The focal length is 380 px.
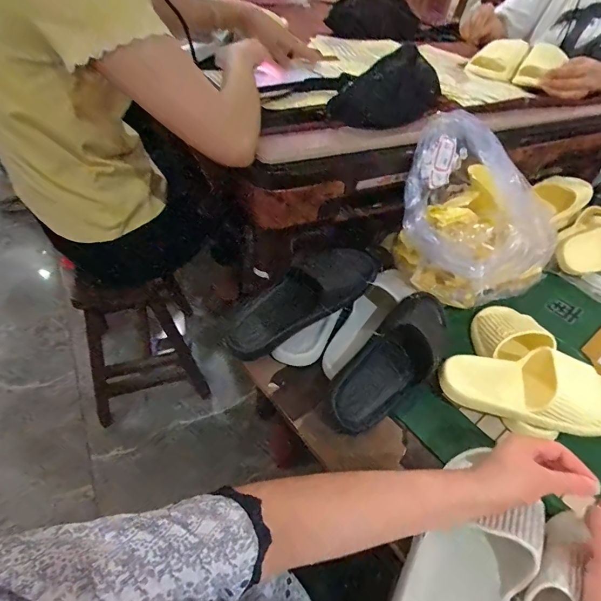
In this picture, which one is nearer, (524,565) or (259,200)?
(524,565)

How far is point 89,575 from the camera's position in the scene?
8.67 inches

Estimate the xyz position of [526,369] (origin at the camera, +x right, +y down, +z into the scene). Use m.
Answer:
(0.334, 0.102, 0.555)

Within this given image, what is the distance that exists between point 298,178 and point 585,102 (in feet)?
2.266

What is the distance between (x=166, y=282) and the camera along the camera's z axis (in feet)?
3.338

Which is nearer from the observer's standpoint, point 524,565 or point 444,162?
point 524,565

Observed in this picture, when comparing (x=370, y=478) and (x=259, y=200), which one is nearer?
(x=370, y=478)

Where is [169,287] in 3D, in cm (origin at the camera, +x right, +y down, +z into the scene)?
(-36.4, -3.7, 104.6)

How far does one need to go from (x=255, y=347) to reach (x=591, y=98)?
2.856 feet

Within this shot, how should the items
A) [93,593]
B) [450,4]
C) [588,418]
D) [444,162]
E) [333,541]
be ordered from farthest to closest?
[450,4] > [444,162] > [588,418] > [333,541] > [93,593]

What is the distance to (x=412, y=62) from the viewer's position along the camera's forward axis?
0.687 meters

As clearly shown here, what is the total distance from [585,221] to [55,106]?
43.72 inches

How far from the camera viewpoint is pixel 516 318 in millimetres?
644

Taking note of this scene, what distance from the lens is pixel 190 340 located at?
1.240 meters

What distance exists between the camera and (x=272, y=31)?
986 millimetres

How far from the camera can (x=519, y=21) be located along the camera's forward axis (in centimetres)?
122.3

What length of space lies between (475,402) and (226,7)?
98.1 cm

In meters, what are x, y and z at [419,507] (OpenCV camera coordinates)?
(0.123, 0.214, 0.387)

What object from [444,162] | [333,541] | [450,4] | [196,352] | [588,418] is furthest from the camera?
[450,4]

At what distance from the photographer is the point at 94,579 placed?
219 mm

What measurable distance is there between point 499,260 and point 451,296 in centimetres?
11.8

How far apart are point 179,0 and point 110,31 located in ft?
1.117

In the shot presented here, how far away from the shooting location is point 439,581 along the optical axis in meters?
0.384
